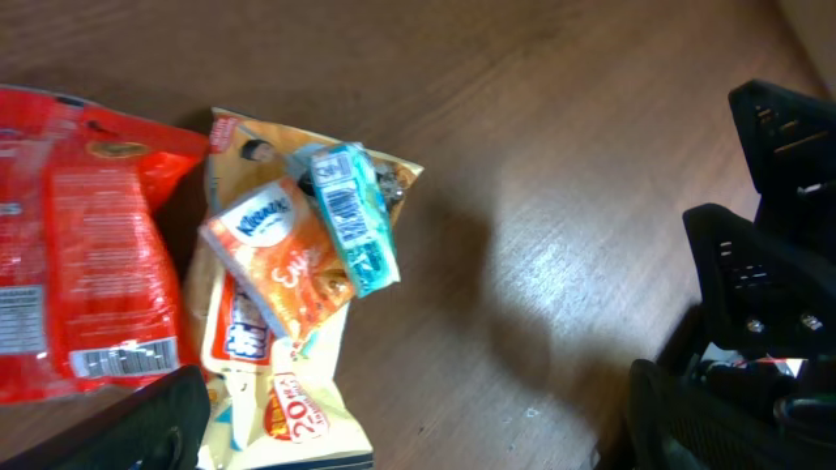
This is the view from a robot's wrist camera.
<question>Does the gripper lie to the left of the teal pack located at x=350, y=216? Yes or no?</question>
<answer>no</answer>
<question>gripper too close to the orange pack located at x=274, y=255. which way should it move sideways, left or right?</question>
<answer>right</answer>
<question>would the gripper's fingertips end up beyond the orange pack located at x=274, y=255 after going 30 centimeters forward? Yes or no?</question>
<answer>yes</answer>
